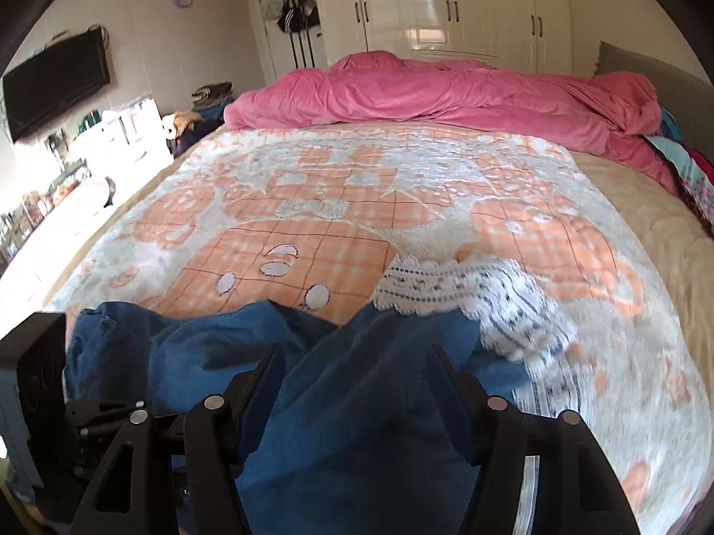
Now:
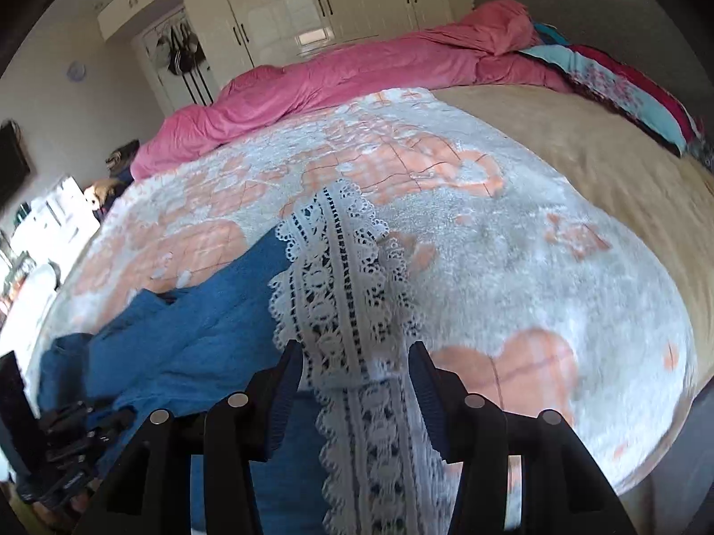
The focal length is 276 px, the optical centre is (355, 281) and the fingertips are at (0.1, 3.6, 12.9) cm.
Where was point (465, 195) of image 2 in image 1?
[619, 314]
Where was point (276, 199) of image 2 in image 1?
[445, 236]
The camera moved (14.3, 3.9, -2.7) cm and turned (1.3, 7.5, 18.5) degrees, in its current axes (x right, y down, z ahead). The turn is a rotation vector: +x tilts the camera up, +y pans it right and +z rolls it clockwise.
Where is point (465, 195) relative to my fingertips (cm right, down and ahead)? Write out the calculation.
In image 1: (619, 314)
Lens distortion: too large to triangulate
Depth by eye: about 24.3 cm
Right of the camera: about 10.6 cm
Down from the camera: about -8.3 cm
Offset = (right, down, depth) - fingertips = (10.6, -8.3, 24.3) - (0.1, 3.6, 12.9) = (10.5, -11.9, 11.4) cm
Between the fingers? no
